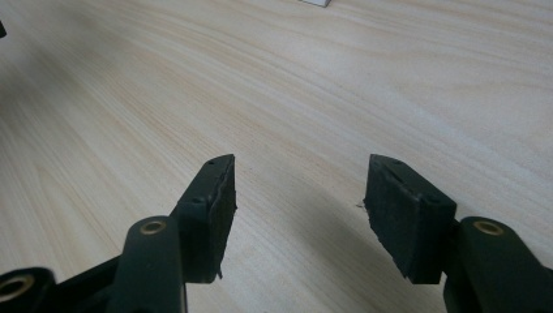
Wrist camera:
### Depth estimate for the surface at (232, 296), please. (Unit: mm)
136 millimeters.

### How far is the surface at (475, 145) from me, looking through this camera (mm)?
125 millimeters.

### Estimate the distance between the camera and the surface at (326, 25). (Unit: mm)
174 millimeters.

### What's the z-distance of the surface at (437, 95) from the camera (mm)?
138 millimeters.

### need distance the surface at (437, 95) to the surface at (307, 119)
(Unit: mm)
65 millimeters.

